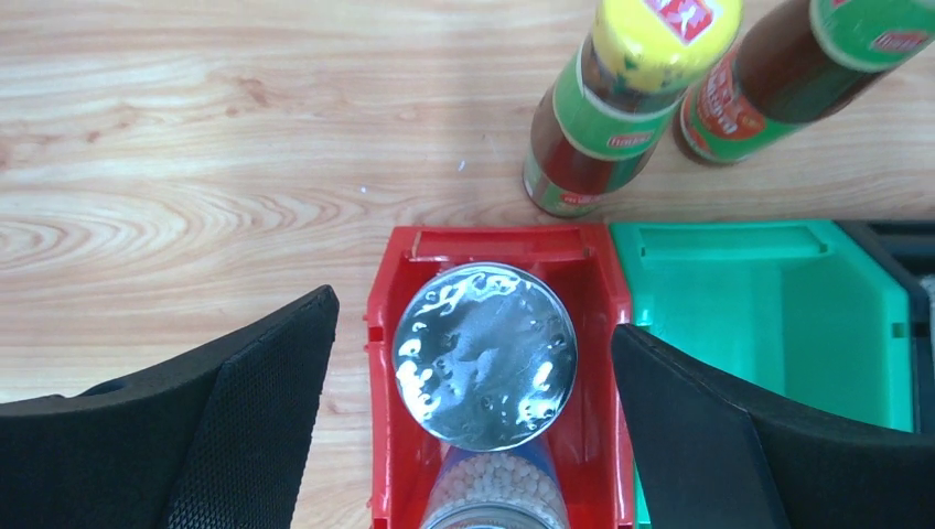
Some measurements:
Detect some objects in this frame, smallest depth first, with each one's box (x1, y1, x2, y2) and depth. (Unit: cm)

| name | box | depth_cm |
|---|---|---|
| silver lid canister | [393, 262, 578, 452] | 14.3 |
| brown sauce bottle | [524, 0, 742, 217] | 15.2 |
| brown sauce bottle | [673, 0, 935, 165] | 17.7 |
| clear jar of pellets | [421, 439, 570, 529] | 17.9 |
| green plastic bin | [610, 220, 914, 431] | 26.7 |
| red plastic bin | [366, 224, 635, 529] | 27.3 |

